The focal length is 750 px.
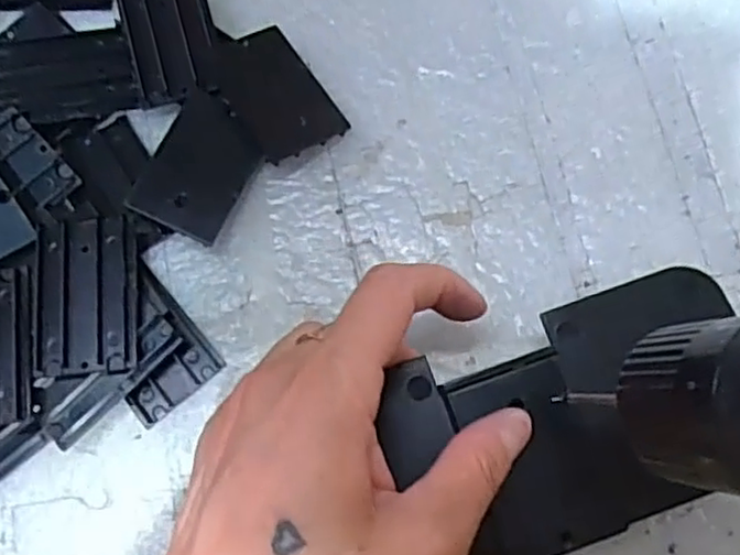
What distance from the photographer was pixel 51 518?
26.4 cm

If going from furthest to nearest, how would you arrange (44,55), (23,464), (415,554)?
(44,55) > (23,464) > (415,554)

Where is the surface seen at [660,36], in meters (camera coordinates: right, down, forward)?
(0.116, -0.096, 0.301)

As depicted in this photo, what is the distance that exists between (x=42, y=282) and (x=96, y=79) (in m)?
0.086

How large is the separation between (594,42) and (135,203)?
0.624 feet

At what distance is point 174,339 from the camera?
27.0 centimetres

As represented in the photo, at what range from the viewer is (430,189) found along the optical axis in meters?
0.289

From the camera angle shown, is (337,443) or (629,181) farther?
(629,181)

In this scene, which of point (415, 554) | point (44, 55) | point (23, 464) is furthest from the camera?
point (44, 55)

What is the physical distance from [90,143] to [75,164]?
0.011 meters

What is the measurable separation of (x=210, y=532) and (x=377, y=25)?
0.690 ft

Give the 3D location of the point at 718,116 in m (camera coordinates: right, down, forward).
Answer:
(0.135, -0.062, 0.291)

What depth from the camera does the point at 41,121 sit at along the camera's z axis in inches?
11.36

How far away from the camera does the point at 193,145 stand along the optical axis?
0.942 ft

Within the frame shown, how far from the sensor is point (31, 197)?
27.5 centimetres

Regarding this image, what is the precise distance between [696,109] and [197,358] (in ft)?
0.697

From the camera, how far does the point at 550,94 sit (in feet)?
0.979

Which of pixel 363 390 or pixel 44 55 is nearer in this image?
pixel 363 390

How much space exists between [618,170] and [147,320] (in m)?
0.185

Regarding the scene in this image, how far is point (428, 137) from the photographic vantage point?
0.295m

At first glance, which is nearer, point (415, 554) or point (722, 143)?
point (415, 554)

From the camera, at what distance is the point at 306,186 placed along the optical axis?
291 mm

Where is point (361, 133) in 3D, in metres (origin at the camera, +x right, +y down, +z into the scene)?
(-0.003, -0.056, 0.295)
